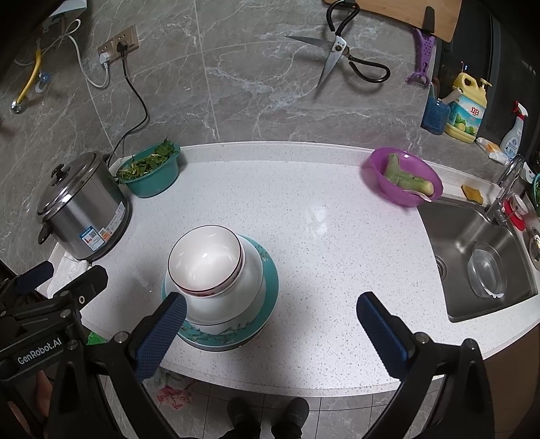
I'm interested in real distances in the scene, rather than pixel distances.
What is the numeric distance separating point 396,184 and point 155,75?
730 millimetres

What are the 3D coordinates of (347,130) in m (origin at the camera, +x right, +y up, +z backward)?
(0.213, 0.285, -0.498)

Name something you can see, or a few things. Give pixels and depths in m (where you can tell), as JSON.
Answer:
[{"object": "clear glass bowl", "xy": [486, 274]}, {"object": "purple bowl", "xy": [402, 179], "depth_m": 0.458}]

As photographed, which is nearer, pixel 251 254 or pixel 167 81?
pixel 251 254

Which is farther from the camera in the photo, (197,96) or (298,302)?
(197,96)

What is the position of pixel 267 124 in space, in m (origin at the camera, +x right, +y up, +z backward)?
(-0.011, 0.302, -0.517)

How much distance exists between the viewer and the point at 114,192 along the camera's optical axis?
40.9 cm

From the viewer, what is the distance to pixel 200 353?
0.953ft

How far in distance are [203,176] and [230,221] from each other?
0.21 meters

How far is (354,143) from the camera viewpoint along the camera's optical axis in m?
0.52

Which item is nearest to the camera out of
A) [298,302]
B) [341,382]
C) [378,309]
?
[378,309]

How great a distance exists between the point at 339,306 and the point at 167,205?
0.49 m

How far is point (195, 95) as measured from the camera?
45.0 cm

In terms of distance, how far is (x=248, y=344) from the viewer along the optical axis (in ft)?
0.98

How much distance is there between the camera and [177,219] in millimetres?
477

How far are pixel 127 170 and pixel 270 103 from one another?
489mm

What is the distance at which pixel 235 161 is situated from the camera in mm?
610

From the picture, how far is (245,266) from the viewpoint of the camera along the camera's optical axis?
0.29 meters
